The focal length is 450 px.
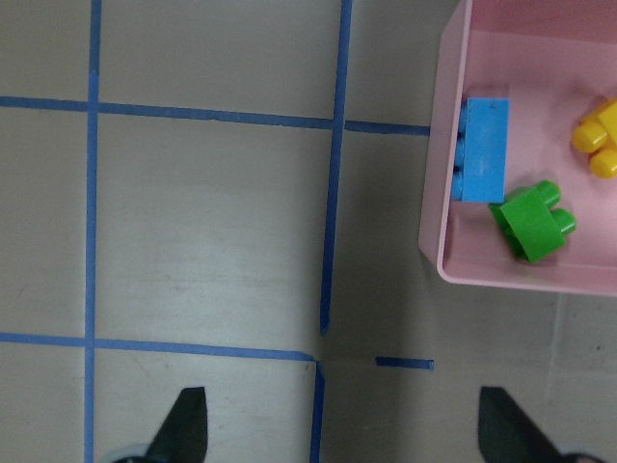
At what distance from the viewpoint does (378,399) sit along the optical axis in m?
0.466

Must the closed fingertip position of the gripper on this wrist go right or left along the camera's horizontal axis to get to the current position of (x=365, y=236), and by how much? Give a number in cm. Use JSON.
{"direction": "right", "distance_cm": 4.3}

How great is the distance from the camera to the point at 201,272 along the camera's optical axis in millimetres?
452

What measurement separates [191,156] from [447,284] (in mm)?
286

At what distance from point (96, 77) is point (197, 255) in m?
0.197

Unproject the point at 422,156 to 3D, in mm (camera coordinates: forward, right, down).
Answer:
(440, 110, -75)

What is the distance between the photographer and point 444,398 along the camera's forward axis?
1.528 feet

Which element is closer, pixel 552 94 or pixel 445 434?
pixel 552 94

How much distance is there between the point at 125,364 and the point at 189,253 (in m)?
0.135

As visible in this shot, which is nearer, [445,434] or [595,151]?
[595,151]

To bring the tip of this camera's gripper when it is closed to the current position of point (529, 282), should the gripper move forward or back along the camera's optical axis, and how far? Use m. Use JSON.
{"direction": "forward", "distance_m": 0.200}

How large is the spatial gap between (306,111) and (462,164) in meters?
0.156

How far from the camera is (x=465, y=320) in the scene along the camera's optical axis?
1.500 feet

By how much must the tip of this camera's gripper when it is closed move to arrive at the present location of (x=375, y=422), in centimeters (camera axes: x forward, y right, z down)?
(30.8, 5.5, 14.1)

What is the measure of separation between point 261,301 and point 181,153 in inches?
6.58

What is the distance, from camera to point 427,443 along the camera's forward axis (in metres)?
0.471

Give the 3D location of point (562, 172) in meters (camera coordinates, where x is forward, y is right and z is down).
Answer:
(0.438, 0.247, -0.060)

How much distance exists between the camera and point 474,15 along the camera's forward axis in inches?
15.62

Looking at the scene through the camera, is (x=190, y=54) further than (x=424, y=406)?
No

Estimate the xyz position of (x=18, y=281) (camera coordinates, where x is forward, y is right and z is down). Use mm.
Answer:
(453, -297, 49)

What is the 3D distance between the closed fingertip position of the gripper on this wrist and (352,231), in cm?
29.5

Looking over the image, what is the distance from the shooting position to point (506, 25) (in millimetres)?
409

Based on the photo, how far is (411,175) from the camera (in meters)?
0.442

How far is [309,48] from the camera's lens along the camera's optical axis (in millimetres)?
430

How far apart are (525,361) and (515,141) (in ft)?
0.737
